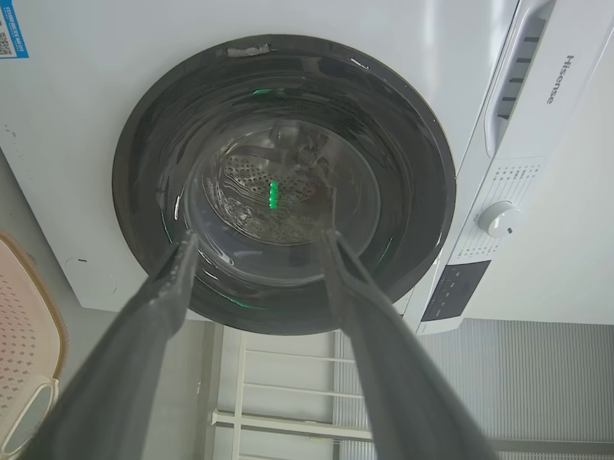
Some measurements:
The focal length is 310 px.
Need the farther of point (69, 275) and point (419, 112) from the camera.

point (69, 275)

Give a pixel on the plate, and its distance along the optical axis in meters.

Not in this picture.

is the camera less than 0.3 m away from point (93, 190)

No.

Please determine whether point (0, 174) is closer to the camera than the basket.

No.

